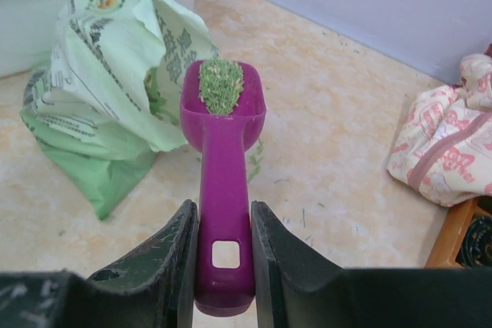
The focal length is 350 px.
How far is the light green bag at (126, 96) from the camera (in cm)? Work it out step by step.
Real size ≈ 15.6 cm
Edge pixels: (55, 33), (180, 145)
Size in pixels = √((180 − 55)² + (145 − 33)²) = 168 px
Depth = focal length × real size ÷ size in pixels = 350 × 15.6 ÷ 168 = 32.5 cm
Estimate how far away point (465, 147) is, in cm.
39.7
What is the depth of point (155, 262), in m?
0.082
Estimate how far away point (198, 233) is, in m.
0.127
